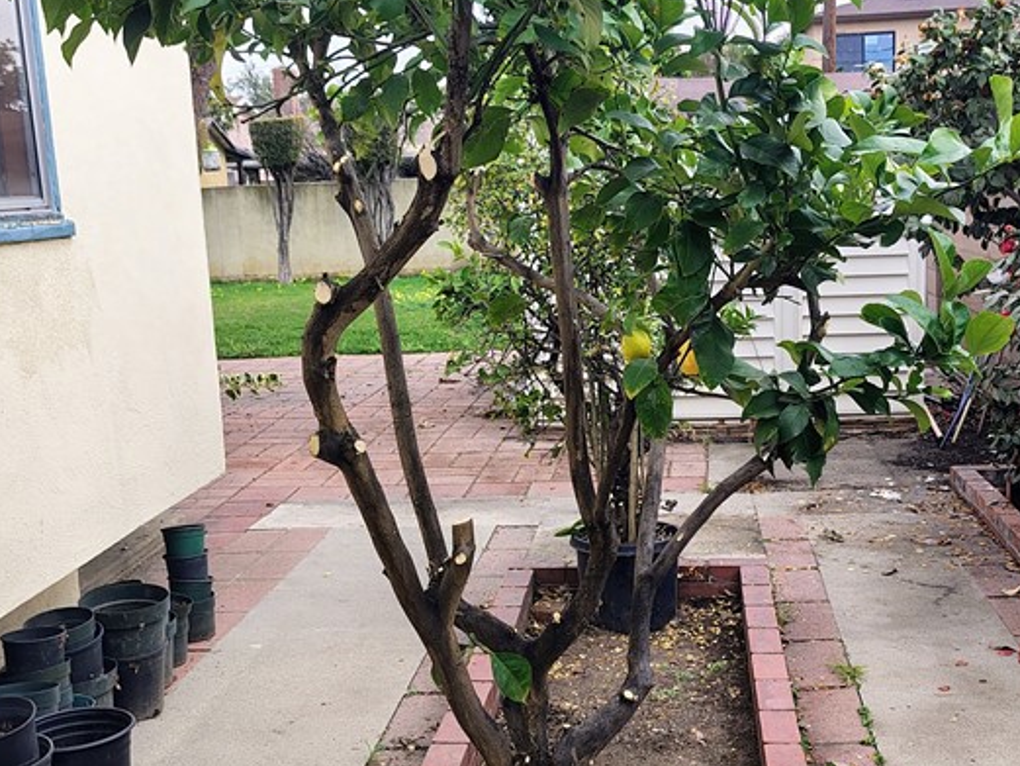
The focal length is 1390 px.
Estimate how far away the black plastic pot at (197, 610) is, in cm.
474.4
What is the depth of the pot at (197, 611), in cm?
474.4
